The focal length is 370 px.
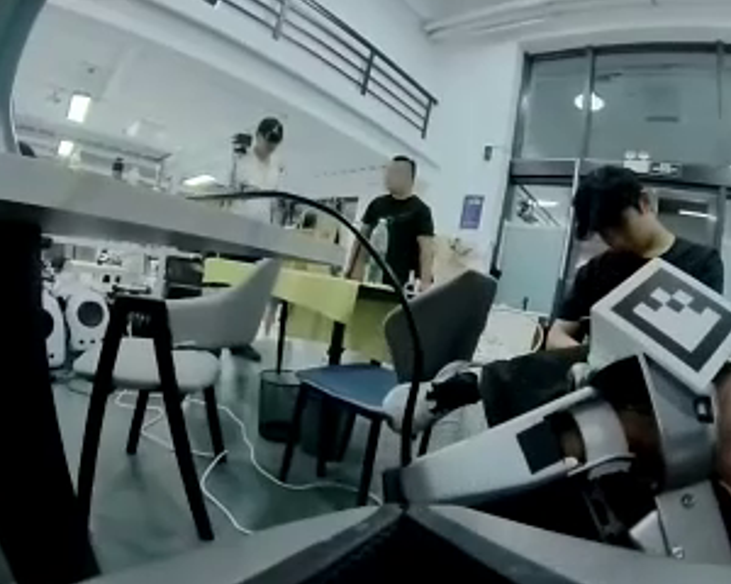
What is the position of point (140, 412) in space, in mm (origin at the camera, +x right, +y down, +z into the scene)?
(-805, 410, 1166)

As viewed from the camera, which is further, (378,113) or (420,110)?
(420,110)

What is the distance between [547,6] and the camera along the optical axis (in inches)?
148.00

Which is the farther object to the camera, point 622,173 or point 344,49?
point 344,49

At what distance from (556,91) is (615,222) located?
15.168 feet

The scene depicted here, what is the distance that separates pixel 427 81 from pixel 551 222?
2.756 metres

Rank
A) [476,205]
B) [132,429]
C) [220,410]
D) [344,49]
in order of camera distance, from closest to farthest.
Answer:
[132,429] < [220,410] < [344,49] < [476,205]

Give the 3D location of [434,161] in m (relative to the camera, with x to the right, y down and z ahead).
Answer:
(0.946, -1.839, 4.990)

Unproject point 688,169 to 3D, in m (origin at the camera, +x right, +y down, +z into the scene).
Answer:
(3.460, -1.442, 3.099)

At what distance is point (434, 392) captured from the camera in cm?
74.8

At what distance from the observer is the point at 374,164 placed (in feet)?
15.793

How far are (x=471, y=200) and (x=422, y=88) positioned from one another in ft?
5.941

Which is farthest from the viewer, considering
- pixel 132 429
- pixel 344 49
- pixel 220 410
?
pixel 344 49

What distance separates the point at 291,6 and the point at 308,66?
81.1cm

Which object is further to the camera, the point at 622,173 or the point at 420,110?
the point at 420,110

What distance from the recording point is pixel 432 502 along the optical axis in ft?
0.469

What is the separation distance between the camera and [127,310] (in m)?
0.740

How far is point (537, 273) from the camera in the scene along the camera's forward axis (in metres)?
4.273

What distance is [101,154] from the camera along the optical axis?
9.152ft

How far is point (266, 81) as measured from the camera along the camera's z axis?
10.618 ft

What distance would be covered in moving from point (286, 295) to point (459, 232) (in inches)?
145.59

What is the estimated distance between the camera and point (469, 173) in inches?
185.23

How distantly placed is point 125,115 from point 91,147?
130.7 centimetres
